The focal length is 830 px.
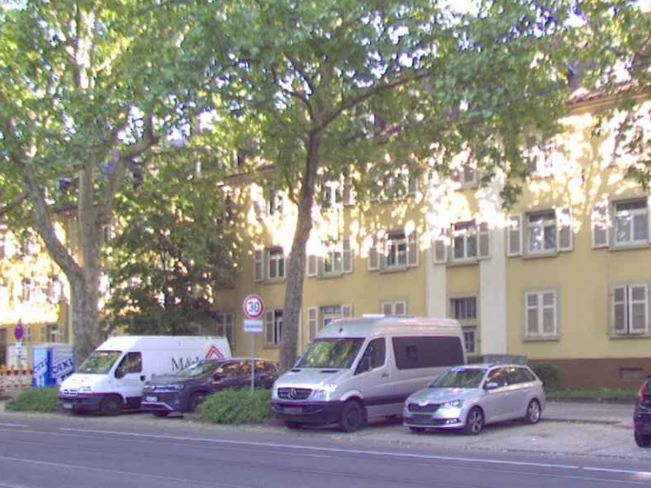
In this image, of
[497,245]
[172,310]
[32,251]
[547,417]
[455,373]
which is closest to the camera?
[455,373]

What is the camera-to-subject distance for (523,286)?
3034cm

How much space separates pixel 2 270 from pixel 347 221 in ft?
94.4

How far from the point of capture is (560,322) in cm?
2913

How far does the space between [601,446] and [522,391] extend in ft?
12.2

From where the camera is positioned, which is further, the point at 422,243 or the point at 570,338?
the point at 422,243

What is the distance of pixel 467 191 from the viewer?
32.2 meters

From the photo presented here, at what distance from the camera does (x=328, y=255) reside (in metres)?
37.3

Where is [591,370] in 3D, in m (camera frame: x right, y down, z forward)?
(9.26, 4.23, 28.08)

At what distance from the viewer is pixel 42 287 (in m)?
51.5

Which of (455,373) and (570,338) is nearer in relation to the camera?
(455,373)

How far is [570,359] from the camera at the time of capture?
28773 millimetres

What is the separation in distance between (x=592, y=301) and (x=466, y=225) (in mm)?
6069

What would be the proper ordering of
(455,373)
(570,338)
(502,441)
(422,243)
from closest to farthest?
(502,441)
(455,373)
(570,338)
(422,243)

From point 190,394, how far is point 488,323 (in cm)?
1287

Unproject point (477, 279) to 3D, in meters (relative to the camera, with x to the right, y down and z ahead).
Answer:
(5.84, 1.31, 31.65)

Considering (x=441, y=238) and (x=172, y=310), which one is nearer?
(x=441, y=238)

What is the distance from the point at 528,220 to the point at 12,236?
91.4 ft

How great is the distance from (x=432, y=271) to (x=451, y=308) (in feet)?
5.41

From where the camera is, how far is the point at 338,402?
17858mm

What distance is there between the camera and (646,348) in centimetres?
2700

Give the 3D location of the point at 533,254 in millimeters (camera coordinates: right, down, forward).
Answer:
(7704, 373, 30470)

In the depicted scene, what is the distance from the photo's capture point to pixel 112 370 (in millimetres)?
24548
